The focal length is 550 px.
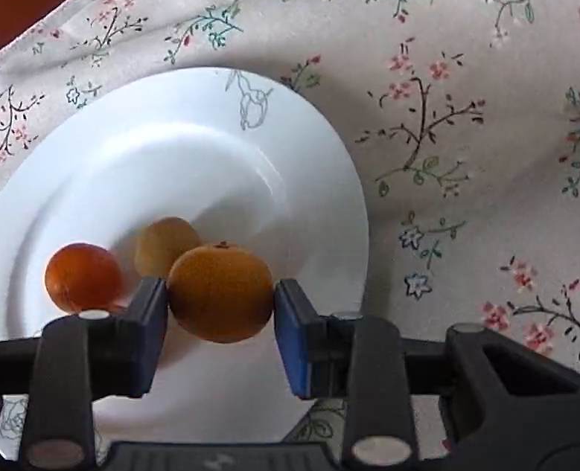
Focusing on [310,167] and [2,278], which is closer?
[310,167]

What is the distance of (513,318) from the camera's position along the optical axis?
0.603 ft

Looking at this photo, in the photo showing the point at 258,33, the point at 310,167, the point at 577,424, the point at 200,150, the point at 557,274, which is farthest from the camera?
the point at 258,33

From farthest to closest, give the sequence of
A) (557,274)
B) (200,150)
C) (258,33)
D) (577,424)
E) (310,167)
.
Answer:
(258,33) → (200,150) → (310,167) → (557,274) → (577,424)

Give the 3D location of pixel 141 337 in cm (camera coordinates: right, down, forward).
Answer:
(-2.8, 2.0, 10.3)

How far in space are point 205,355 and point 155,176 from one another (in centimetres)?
9.4

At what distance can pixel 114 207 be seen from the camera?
0.850 feet

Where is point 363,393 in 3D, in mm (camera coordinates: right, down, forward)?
(11, 23, 77)

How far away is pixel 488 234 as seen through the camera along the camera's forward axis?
198 mm

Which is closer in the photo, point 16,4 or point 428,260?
point 428,260

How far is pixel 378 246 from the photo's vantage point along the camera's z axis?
21.0 cm

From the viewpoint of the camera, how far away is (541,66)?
0.685 feet

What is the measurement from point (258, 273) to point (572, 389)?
90 mm

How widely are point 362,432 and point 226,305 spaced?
0.08 m

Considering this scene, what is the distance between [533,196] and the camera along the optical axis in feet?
0.65

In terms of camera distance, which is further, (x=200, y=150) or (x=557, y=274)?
(x=200, y=150)

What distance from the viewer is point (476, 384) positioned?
76 millimetres

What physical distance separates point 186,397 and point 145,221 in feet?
0.28

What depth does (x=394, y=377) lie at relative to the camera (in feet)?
0.26

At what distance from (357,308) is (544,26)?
134 mm

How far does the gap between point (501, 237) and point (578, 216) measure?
3.2 cm

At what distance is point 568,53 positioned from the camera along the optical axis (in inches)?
7.48

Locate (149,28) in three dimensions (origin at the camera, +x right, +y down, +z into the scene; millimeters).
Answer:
(-85, -127, 317)
